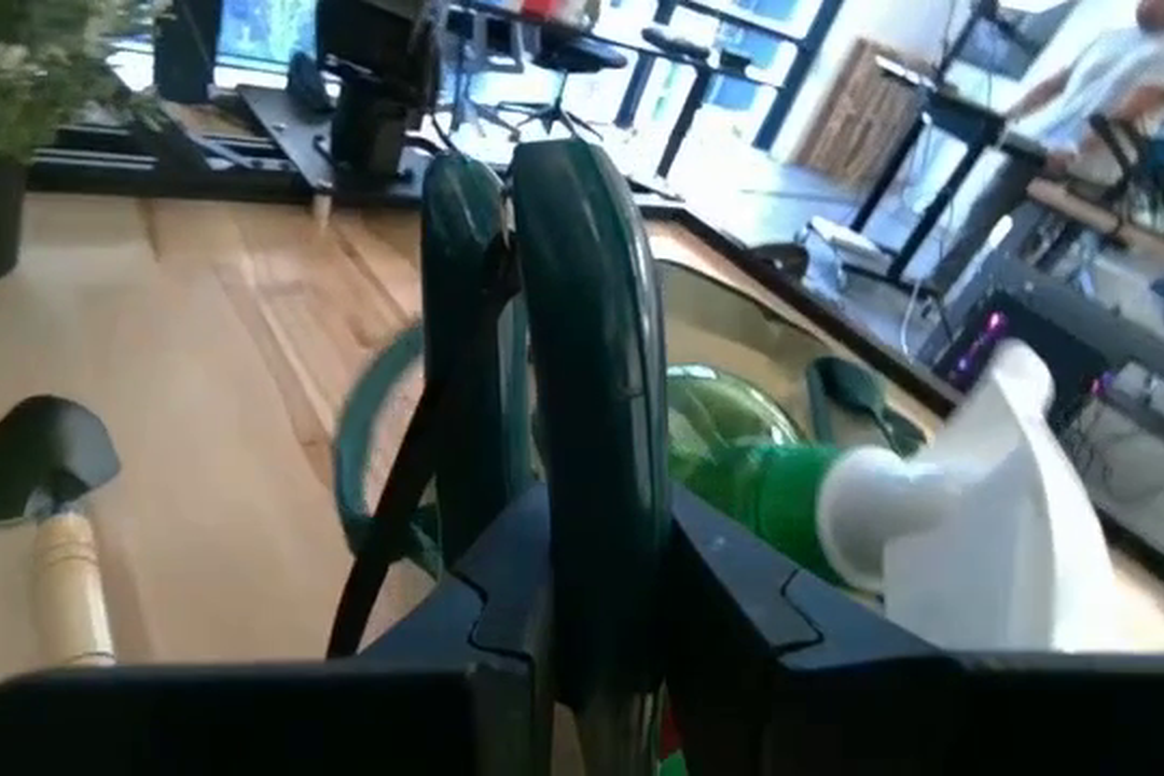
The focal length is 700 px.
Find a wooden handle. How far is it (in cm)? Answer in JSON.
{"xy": [67, 589], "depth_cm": 21.7}
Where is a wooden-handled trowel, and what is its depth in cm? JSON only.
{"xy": [48, 460], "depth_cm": 26.2}
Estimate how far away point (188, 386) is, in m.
0.328
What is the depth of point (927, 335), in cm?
327.4
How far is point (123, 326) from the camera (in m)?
0.346
